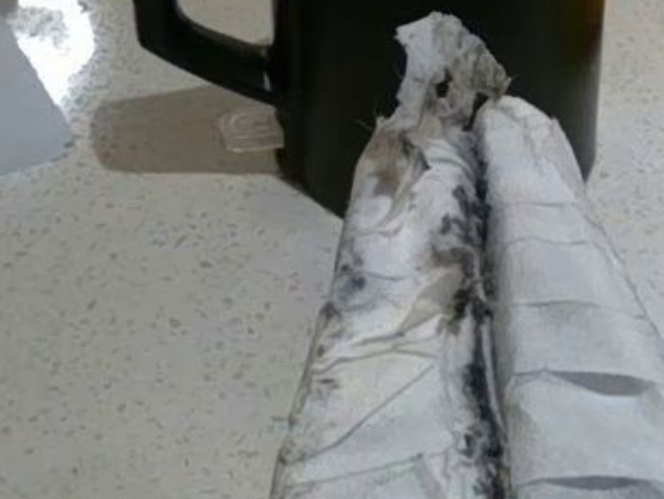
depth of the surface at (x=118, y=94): 53 centimeters
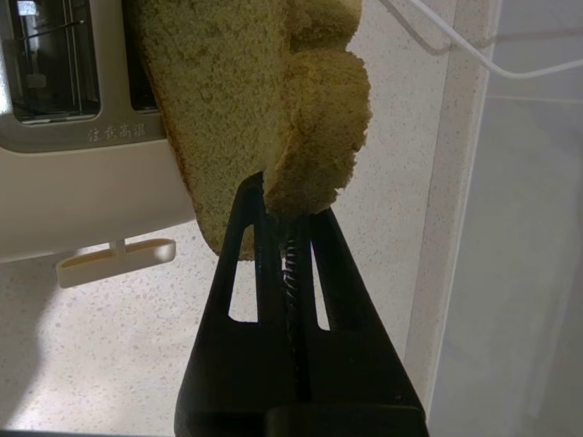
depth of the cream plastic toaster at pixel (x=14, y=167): 14 centimeters
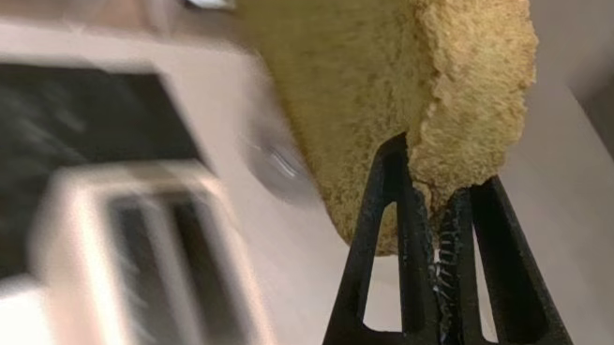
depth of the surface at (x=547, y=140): 72 centimeters
